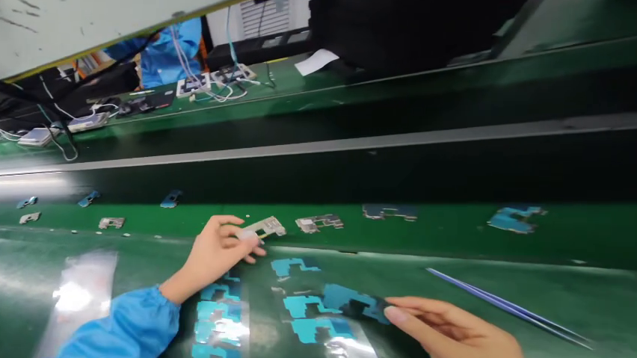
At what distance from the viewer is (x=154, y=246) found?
0.385m

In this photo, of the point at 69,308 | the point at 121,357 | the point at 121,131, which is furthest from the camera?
the point at 121,131

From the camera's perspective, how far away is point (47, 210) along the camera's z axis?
16.57 inches

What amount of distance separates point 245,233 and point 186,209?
214 millimetres

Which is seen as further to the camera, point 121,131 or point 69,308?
point 121,131

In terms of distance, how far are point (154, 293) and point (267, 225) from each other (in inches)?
8.35

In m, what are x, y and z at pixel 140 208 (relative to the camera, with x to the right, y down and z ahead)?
(-0.384, 0.088, 0.464)

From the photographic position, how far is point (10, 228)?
13.66 inches

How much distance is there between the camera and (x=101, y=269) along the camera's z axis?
0.324 meters

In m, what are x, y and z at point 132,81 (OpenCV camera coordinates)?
(-1.089, -0.893, 1.307)

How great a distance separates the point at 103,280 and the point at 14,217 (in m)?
0.493

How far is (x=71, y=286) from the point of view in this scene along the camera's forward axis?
285 millimetres

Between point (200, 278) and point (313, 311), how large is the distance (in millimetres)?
169

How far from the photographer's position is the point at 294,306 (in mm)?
357

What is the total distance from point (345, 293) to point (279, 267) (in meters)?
0.121

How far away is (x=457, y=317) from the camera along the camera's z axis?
32.7cm

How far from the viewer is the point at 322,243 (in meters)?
0.449

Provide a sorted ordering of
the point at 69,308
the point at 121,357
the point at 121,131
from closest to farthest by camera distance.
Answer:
the point at 121,357 → the point at 69,308 → the point at 121,131

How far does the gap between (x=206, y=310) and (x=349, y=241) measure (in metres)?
0.271

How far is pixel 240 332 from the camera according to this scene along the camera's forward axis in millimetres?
312

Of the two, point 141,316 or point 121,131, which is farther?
point 121,131

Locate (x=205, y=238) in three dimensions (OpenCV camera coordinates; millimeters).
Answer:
(-140, 111, 316)

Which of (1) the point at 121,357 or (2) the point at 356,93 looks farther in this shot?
(2) the point at 356,93
